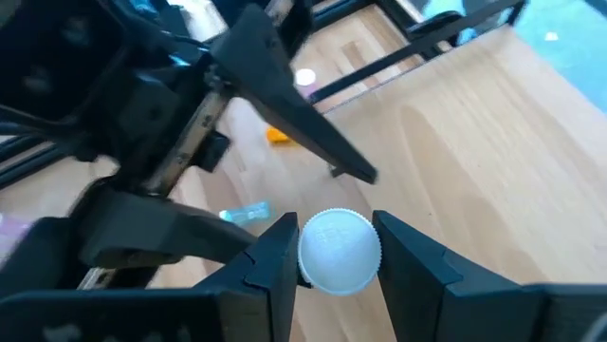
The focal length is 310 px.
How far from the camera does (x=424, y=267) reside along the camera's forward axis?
2.65 inches

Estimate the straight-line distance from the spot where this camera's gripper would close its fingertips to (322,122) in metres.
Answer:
0.040

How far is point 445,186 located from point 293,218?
17.4cm

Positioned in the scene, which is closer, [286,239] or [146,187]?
[286,239]

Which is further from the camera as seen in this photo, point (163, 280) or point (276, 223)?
point (163, 280)

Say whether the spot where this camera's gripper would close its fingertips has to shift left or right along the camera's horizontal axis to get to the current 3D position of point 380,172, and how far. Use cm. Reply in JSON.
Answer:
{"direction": "right", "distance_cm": 4.7}

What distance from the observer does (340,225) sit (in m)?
0.097

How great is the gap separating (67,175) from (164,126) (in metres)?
0.483

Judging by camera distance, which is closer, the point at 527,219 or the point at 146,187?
the point at 146,187

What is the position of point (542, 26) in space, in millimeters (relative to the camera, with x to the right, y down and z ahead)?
(1076, -671, 1408)

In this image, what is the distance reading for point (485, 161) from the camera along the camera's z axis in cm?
23.6

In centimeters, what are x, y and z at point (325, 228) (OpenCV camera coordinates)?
(0.5, 1.8, 9.7)

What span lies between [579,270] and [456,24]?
0.663 ft

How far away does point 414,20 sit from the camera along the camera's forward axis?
46.1cm

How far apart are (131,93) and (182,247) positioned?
0.204ft

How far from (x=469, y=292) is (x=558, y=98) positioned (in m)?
0.266

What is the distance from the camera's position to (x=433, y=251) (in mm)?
75

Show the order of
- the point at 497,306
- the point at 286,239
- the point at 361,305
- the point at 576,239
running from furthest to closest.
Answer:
the point at 361,305 → the point at 576,239 → the point at 286,239 → the point at 497,306

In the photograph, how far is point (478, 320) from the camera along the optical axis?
5.0 centimetres

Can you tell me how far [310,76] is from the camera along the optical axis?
1.375 feet

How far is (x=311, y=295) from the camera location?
359 mm

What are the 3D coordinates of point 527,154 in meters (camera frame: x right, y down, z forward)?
(0.167, -0.013, 0.232)

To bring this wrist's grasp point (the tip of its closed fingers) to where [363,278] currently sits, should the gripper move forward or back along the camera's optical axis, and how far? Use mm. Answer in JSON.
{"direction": "back", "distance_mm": 18}

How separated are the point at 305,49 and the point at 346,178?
22.7cm

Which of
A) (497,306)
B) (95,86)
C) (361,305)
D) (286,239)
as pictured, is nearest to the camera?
(497,306)

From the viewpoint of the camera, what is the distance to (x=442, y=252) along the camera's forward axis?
7.4 centimetres

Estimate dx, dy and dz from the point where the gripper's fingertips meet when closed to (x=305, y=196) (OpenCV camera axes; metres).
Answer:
(-0.016, 0.014, 0.295)
